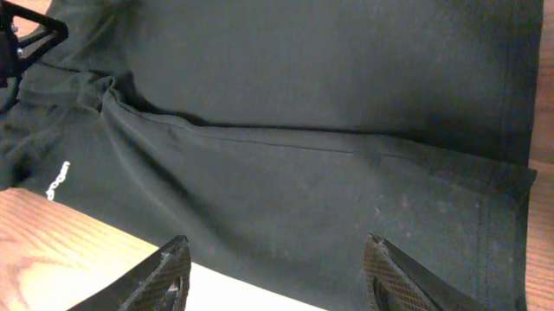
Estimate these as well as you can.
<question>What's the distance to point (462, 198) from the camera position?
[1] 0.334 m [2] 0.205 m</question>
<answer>[2]</answer>
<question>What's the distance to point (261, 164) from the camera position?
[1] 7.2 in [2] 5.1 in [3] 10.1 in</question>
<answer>[3]</answer>
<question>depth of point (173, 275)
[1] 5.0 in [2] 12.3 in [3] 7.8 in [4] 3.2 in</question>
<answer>[4]</answer>
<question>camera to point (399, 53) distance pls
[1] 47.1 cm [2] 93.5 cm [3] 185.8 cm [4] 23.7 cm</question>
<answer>[4]</answer>
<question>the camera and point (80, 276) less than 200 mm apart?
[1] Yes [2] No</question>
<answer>[2]</answer>
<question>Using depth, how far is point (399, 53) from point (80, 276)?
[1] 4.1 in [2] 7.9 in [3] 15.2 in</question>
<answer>[3]</answer>
